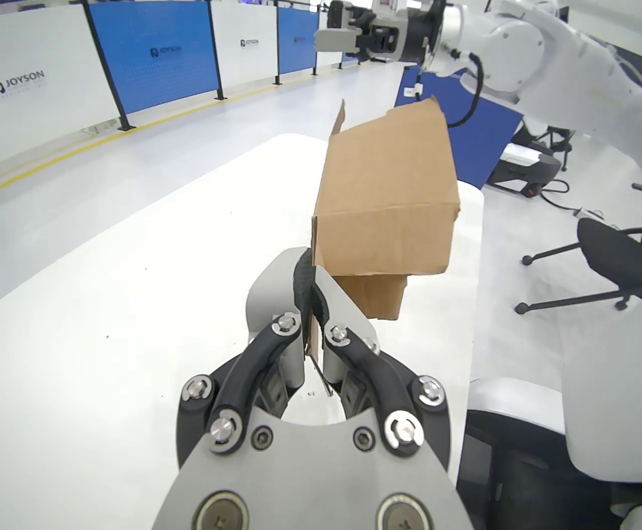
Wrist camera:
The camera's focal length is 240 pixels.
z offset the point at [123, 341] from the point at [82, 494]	96 mm
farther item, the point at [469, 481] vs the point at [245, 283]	the point at [469, 481]
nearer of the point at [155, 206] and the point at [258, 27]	the point at [155, 206]
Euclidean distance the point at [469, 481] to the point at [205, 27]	4182 mm
